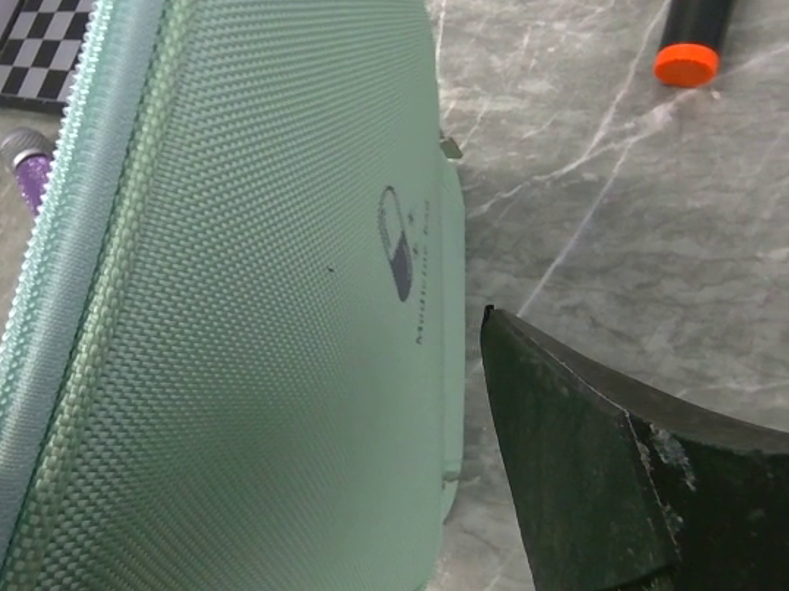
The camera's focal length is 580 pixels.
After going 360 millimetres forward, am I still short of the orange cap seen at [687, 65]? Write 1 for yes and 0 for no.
0
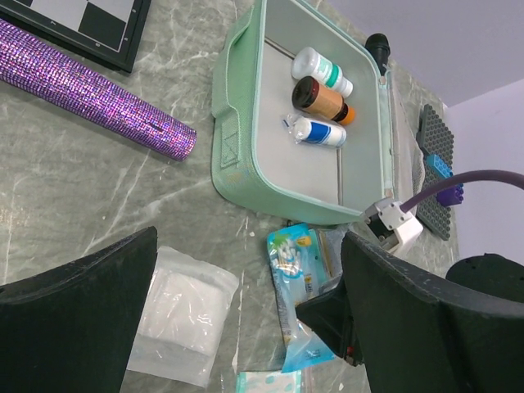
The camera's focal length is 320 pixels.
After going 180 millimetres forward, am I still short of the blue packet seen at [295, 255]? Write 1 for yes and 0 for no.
0
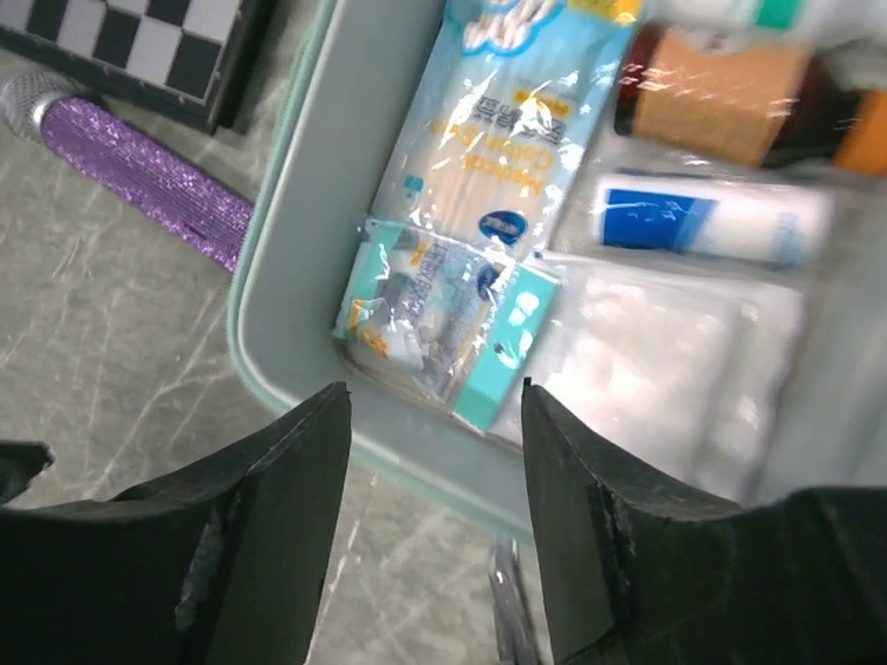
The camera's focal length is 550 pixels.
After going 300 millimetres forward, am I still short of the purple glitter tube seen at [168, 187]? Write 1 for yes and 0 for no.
0
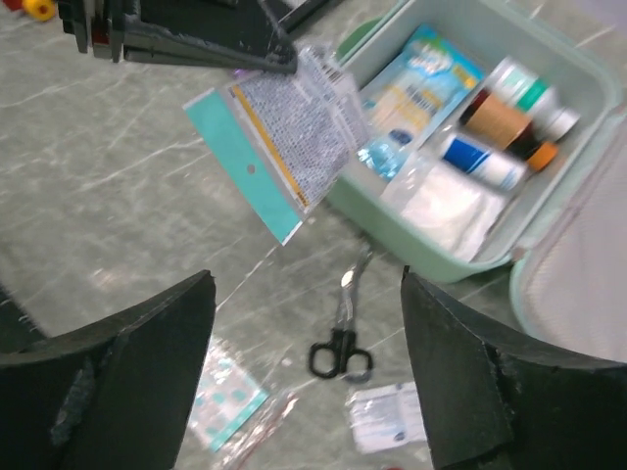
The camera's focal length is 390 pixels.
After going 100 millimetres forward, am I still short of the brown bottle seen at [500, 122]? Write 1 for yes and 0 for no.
1
